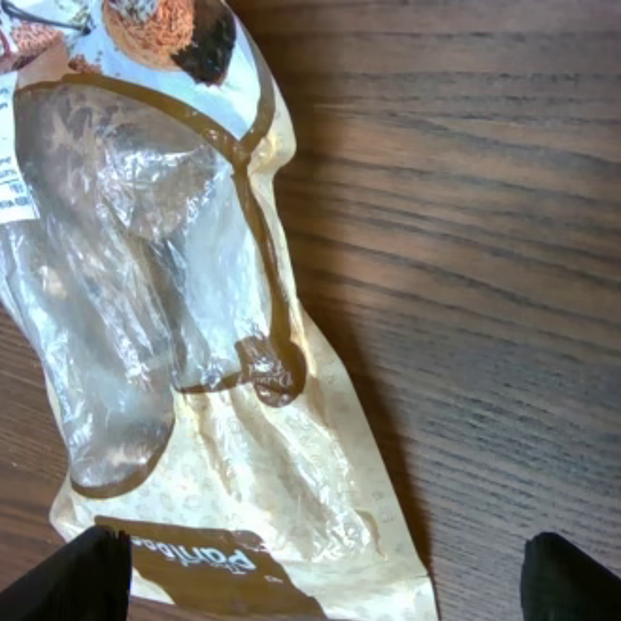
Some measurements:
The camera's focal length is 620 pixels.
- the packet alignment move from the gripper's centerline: Left 0.06m and up 0.06m.
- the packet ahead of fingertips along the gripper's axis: 0.08m.
